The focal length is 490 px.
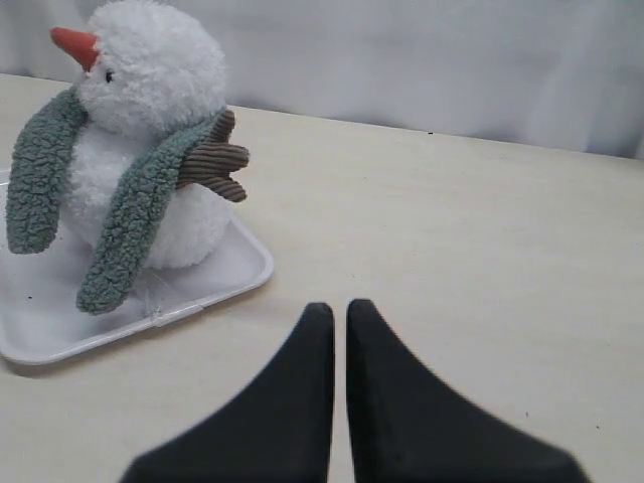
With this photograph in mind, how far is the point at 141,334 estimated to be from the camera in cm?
35.1

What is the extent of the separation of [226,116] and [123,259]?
0.115 metres

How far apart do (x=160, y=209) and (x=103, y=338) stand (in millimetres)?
96

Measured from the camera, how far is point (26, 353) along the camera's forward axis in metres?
0.321

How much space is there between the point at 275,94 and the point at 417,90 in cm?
20.3

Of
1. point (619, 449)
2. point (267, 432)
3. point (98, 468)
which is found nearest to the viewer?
point (267, 432)

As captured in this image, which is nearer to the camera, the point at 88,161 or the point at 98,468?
the point at 98,468

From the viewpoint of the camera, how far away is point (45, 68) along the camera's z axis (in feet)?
2.379

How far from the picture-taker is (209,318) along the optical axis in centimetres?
37.1

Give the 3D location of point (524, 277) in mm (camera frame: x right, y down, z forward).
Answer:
(190, 52, 465)

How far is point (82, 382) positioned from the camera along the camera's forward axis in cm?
31.2

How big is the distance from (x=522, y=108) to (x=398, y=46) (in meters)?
0.197

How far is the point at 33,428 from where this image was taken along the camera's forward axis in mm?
284

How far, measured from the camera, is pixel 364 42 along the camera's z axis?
0.673 m

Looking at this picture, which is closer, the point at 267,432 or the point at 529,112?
the point at 267,432

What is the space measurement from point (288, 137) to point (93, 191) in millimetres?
346

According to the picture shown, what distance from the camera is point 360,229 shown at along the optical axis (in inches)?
19.47

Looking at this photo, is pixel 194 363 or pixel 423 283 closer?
pixel 194 363

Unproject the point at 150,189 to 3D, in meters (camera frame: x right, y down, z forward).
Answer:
(-0.111, -0.021, 0.324)

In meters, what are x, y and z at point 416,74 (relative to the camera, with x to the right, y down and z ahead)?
(0.132, -0.203, 0.690)

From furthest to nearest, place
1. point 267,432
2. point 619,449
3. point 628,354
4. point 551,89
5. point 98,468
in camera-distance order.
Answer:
point 551,89
point 628,354
point 619,449
point 98,468
point 267,432

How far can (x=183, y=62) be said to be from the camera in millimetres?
328

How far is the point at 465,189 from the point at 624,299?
204 millimetres
